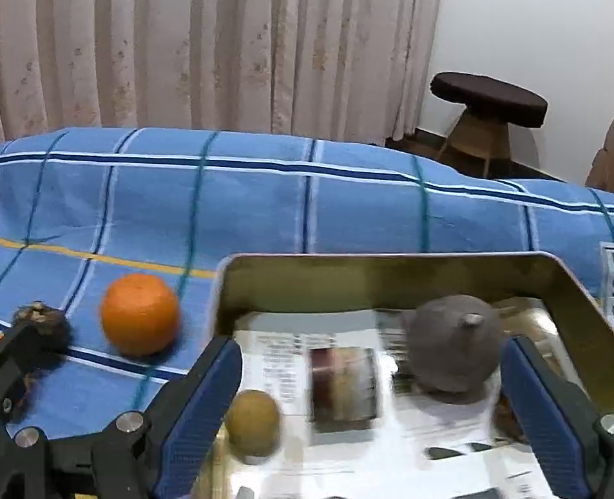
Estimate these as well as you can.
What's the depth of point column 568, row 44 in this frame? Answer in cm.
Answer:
164
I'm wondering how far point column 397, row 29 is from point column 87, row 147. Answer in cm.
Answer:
194
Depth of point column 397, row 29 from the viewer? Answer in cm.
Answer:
179
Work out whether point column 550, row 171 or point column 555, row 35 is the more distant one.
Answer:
point column 550, row 171
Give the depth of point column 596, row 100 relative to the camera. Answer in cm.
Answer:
169
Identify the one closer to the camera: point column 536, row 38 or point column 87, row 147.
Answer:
point column 87, row 147
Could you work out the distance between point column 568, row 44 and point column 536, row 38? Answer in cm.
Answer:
20
